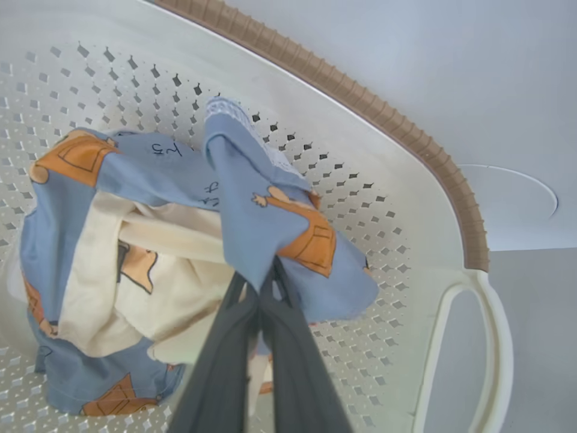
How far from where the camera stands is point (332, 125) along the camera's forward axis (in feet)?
0.526

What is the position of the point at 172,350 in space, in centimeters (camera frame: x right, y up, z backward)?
(-5.8, -6.8, -14.6)

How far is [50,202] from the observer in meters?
0.121

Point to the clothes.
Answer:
(246, 216)

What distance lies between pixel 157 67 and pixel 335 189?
0.131 m

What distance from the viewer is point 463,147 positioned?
0.199 meters

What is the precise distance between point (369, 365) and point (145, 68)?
0.215m

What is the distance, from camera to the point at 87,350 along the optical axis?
0.156 m

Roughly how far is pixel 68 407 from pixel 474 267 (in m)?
0.255

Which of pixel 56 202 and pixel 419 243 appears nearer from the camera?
pixel 56 202

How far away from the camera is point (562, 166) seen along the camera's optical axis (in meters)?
0.185

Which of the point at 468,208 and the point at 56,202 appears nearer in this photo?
the point at 56,202

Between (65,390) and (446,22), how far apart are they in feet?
0.925

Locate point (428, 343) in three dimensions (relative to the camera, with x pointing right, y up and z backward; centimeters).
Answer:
(7.7, -7.0, -16.8)

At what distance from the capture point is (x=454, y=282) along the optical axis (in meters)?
0.165

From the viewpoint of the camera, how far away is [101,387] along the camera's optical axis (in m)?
0.179

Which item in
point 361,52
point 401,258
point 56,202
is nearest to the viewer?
point 56,202

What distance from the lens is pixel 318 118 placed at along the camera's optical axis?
6.25 inches

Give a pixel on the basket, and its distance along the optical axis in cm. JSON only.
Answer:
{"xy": [360, 144], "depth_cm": 16.6}
